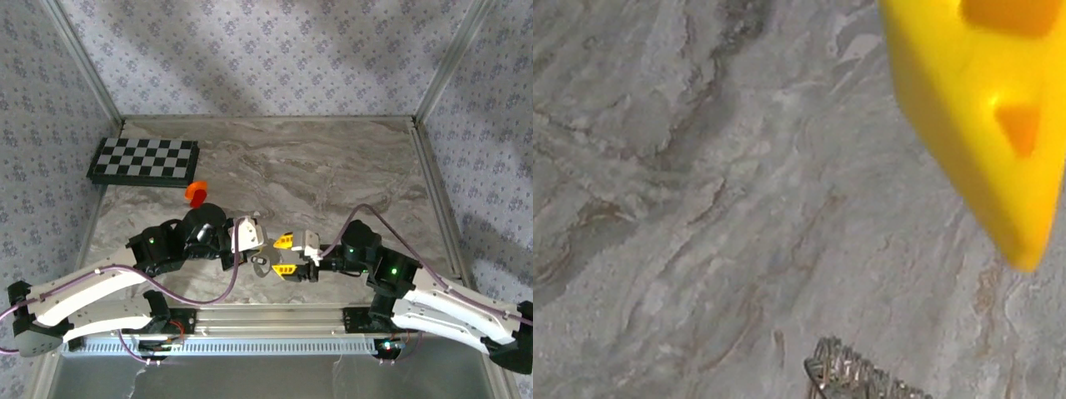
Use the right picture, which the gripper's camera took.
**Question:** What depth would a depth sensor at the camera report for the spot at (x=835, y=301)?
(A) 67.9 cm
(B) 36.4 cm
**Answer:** (B)

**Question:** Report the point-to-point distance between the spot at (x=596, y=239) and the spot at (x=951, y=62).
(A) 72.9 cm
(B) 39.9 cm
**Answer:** (B)

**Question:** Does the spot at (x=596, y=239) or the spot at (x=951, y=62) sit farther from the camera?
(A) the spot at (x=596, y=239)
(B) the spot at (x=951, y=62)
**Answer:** (A)

